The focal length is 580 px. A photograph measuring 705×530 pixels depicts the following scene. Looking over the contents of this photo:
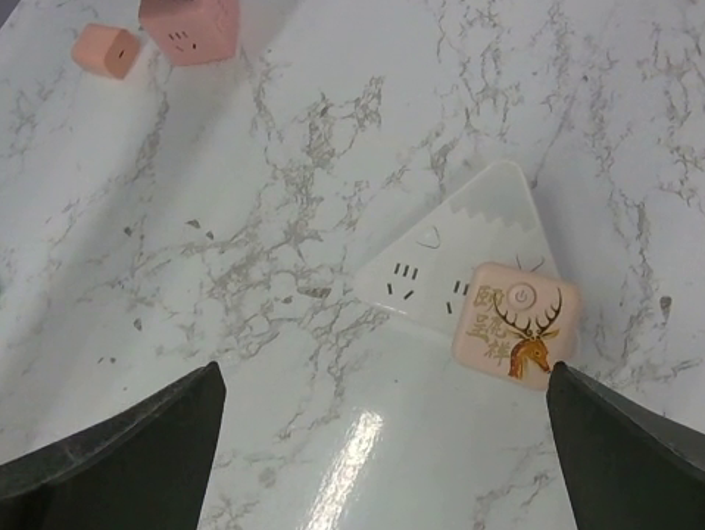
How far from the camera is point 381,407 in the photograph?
15.09 inches

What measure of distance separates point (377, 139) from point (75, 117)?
302mm

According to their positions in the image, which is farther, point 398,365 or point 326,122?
point 326,122

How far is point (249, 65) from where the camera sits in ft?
1.722

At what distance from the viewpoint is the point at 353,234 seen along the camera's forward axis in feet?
1.428

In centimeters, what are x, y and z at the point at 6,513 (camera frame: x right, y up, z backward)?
(-4.1, -2.9, -6.8)

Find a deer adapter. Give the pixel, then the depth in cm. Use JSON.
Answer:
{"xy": [517, 324], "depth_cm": 28.3}

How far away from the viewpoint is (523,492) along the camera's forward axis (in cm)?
33.8

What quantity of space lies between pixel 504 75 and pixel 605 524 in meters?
0.399

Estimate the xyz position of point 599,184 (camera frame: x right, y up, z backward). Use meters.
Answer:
(0.172, 0.056, -0.392)

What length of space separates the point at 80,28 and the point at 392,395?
496mm

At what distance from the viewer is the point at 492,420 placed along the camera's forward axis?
0.359 m

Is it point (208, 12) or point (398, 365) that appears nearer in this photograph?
point (398, 365)

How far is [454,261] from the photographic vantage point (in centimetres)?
36.4

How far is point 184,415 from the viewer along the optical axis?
4.91 inches

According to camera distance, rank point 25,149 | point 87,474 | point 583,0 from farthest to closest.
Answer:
1. point 25,149
2. point 583,0
3. point 87,474

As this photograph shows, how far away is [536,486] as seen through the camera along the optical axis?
337 millimetres

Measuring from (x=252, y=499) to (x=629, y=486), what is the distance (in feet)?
1.108
